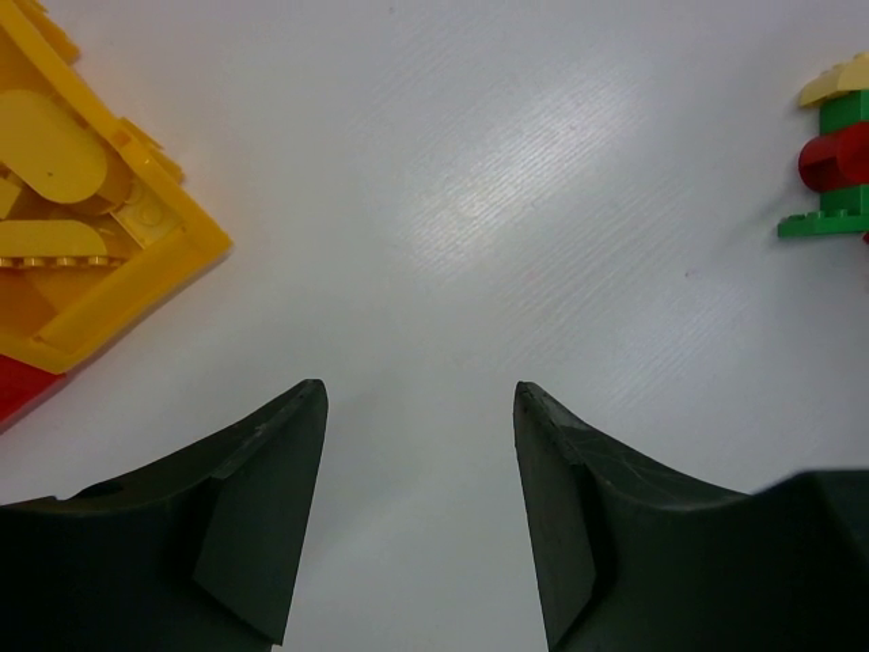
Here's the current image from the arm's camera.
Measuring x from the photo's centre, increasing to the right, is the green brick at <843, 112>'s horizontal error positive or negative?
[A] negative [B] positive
B
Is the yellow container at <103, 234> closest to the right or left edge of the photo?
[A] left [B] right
A
